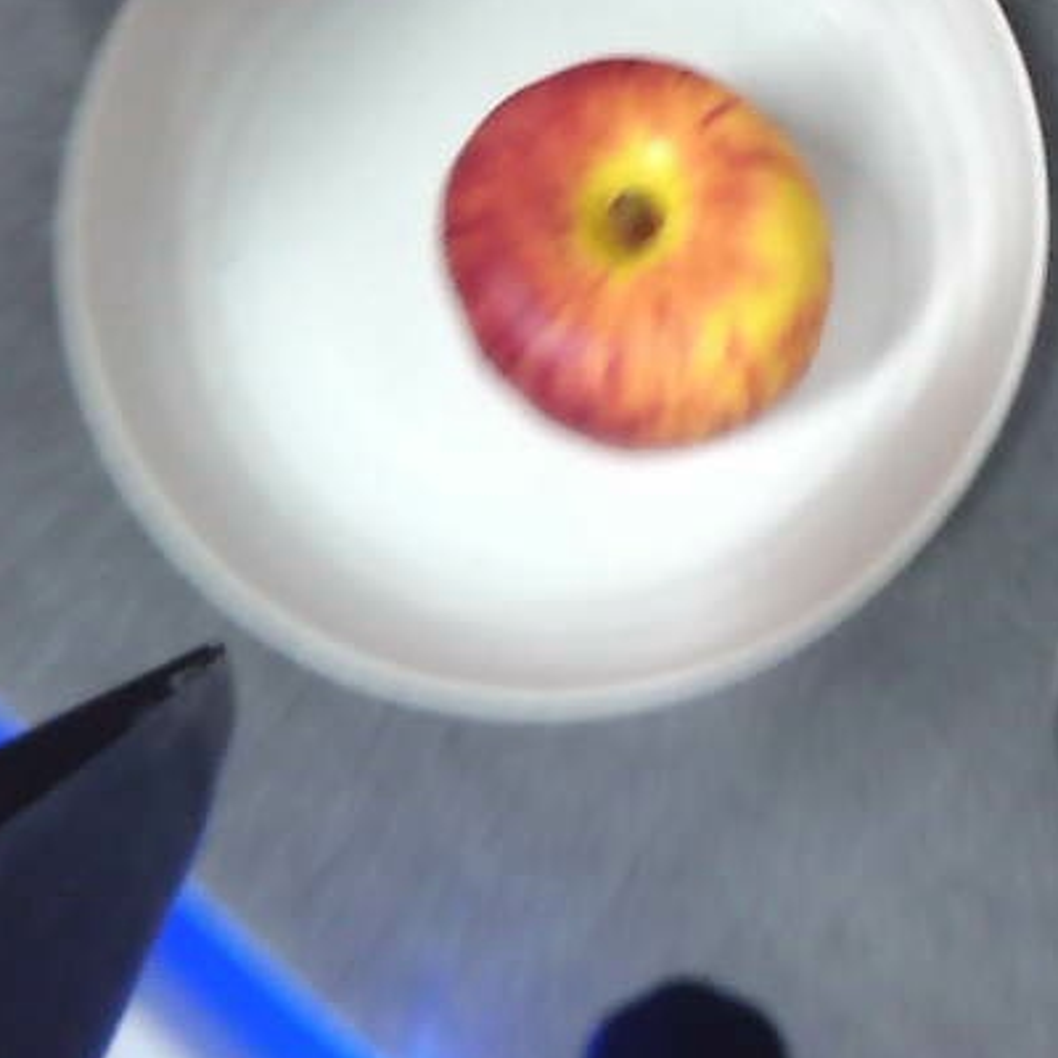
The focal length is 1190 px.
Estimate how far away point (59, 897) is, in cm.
7.6
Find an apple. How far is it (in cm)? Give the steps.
Position in the image: (636, 226)
Endpoints: (573, 66), (707, 437)
Size in pixels = sqrt((707 - 573)^2 + (437 - 66)^2) = 394 px
True size: about 6.9 cm
Distance = focal length * true size / size in pixels = 1190 * 6.9 / 394 = 20.8 cm
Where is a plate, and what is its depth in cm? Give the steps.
Position in the image: (300, 419)
Endpoints: (59, 268), (1043, 268)
Size in pixels = 1043 - 59 = 984 px
True size: about 20.2 cm
Distance = focal length * true size / size in pixels = 1190 * 20.2 / 984 = 24.4 cm
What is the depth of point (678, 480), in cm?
25.9
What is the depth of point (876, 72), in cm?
25.9
